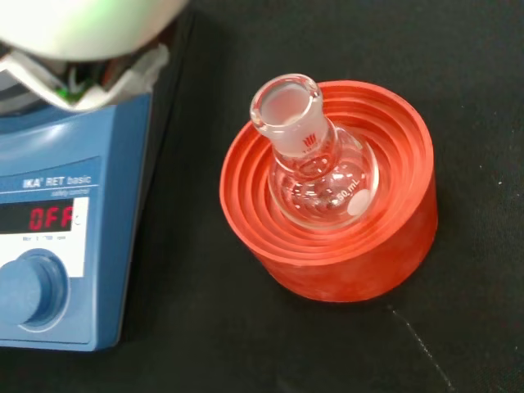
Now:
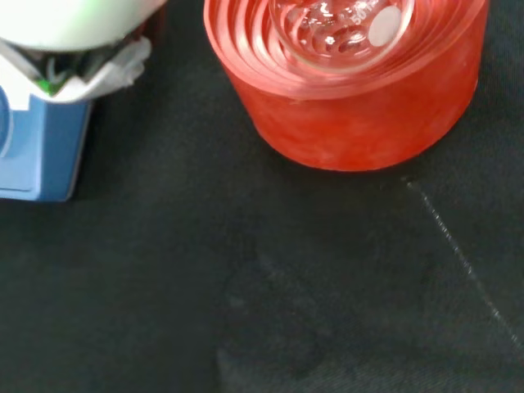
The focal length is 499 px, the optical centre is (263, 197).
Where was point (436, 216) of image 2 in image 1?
[418, 339]
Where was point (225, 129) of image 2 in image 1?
[240, 270]
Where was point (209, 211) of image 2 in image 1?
[234, 344]
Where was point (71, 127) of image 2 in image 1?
[117, 283]
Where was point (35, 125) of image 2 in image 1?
[90, 288]
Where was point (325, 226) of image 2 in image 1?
[331, 352]
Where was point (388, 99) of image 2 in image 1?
[367, 259]
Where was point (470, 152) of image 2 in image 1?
[438, 282]
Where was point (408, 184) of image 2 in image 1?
[393, 312]
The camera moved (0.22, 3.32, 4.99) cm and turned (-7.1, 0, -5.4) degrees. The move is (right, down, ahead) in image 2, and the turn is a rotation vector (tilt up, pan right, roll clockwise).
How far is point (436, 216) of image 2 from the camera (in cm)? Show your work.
In image 1: (418, 339)
Lens distortion: small
With the camera's turn undone = (418, 339) rotated by (7.1, 0, 5.4) degrees = (403, 288)
Disparity in y = 288 − 216 = 72 px
Pixels from centre = 288 − 197 = 91 px
Depth = (focal length × move down − pixels from centre × move ahead) ÷ disparity = (499 × 3.32 − 91 × 4.99) ÷ 72 = (1656.68 − 454.09) ÷ 72 = 1202.59 ÷ 72 = 16.7 cm
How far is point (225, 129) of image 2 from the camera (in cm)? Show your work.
In image 1: (240, 270)
Lens distortion: small
With the camera's turn undone = (240, 270) rotated by (7.1, 0, 5.4) degrees = (236, 205)
Disparity in y = 205 − 129 = 76 px
Pixels from centre = 205 − 197 = 8 px
Depth = (focal length × move down − pixels from centre × move ahead) ÷ disparity = (499 × 3.32 − 8 × 4.99) ÷ 76 = (1656.68 − 39.92) ÷ 76 = 1616.76 ÷ 76 = 21.3 cm
